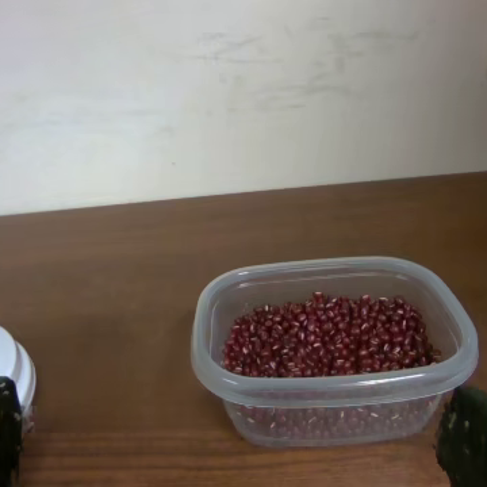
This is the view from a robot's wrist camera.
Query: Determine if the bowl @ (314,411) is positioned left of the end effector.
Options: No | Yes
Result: No
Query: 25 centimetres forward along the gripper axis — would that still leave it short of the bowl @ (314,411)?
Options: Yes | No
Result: No
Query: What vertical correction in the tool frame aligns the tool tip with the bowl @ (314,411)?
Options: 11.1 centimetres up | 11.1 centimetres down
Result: 11.1 centimetres down
